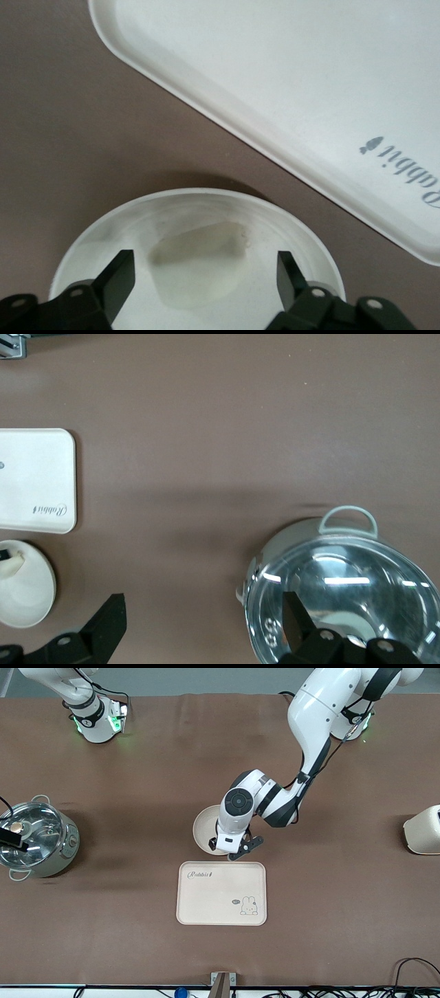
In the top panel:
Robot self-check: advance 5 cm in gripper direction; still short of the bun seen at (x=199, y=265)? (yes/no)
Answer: No
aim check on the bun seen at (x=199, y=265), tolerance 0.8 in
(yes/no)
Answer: Yes
